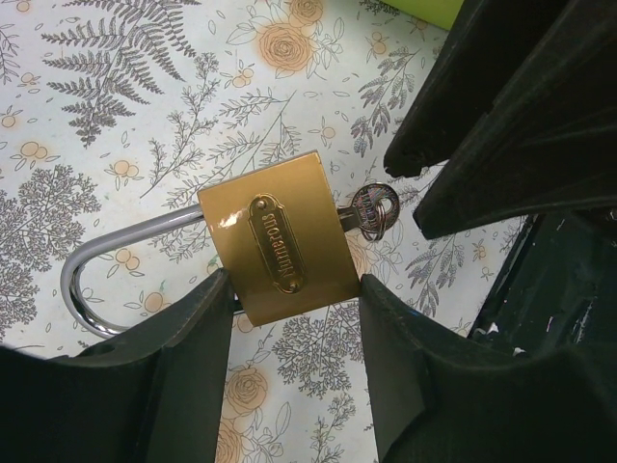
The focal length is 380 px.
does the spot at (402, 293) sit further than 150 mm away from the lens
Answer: yes
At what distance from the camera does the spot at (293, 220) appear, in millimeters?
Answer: Along the camera's viewing axis, the spot at (293, 220) is 133 mm out.
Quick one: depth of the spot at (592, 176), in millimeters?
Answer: The spot at (592, 176) appears at a camera distance of 106 mm.
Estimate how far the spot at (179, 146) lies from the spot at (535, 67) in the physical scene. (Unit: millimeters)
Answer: The Euclidean distance from the spot at (535, 67) to the spot at (179, 146) measures 227 mm.
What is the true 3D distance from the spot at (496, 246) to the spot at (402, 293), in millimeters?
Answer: Going straight from the spot at (496, 246) to the spot at (402, 293) covers 87 mm.
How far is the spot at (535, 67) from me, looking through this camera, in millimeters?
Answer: Seen from the camera, the spot at (535, 67) lies at a depth of 91 mm.
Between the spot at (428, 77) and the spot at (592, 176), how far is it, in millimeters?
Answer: The Euclidean distance from the spot at (592, 176) to the spot at (428, 77) measures 61 mm.
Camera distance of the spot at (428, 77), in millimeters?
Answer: Relative to the camera, the spot at (428, 77) sits at a depth of 134 mm.
